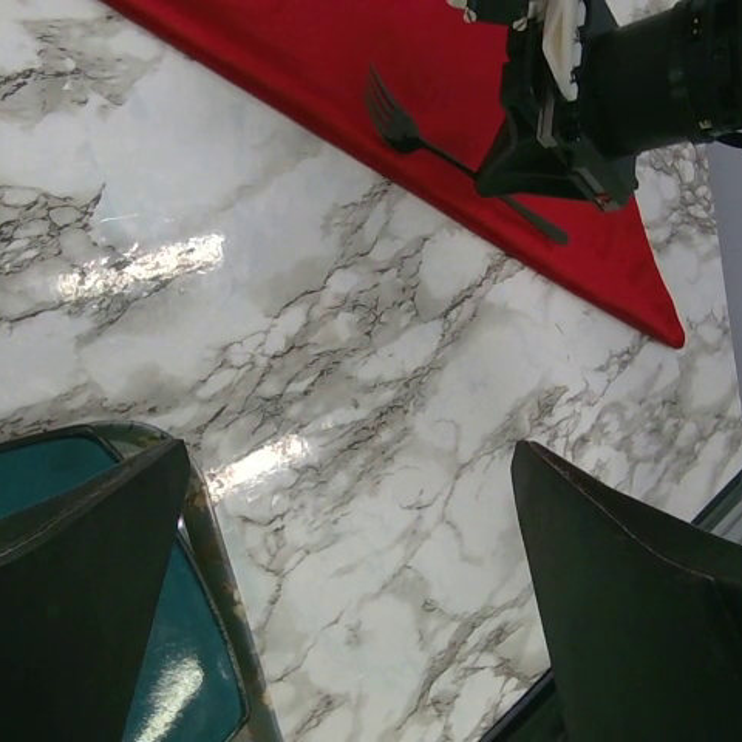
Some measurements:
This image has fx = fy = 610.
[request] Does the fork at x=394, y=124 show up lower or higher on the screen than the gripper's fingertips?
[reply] higher
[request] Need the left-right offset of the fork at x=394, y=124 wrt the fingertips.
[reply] 0.019 m right
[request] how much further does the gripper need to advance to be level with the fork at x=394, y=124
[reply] 0.258 m
